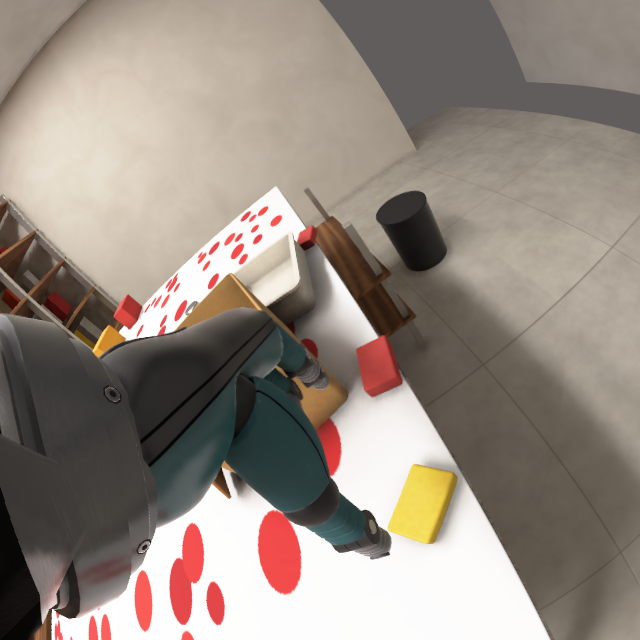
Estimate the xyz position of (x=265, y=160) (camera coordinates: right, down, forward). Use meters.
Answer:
(-0.438, -1.281, 2.279)

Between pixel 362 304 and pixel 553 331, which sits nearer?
pixel 553 331

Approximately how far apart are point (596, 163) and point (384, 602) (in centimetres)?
214.7

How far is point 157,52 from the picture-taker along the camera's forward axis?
153.5 cm

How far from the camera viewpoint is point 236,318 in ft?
0.374

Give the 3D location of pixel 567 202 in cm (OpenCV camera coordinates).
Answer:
(124.6, -59.1, 116.0)

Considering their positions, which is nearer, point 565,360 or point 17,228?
point 565,360

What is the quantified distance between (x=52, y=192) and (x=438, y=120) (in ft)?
12.606

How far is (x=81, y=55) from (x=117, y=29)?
35.2 cm

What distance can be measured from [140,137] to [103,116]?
39.8 centimetres

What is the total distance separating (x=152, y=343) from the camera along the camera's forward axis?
0.072m

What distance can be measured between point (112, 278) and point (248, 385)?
3054mm

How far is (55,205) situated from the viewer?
191.9 cm

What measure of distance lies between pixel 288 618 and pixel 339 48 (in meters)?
2.947

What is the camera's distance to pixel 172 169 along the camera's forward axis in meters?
2.116

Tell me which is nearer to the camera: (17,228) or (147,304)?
(147,304)

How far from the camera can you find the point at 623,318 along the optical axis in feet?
2.397

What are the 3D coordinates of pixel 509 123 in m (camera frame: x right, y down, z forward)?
(1.585, -1.643, 1.933)

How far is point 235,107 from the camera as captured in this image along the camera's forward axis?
1975 millimetres

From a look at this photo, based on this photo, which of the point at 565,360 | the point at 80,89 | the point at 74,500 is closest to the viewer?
the point at 74,500

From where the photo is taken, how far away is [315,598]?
0.185 m

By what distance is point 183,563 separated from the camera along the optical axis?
27.1cm

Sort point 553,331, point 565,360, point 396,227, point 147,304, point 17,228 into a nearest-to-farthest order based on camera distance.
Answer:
1. point 565,360
2. point 553,331
3. point 147,304
4. point 396,227
5. point 17,228
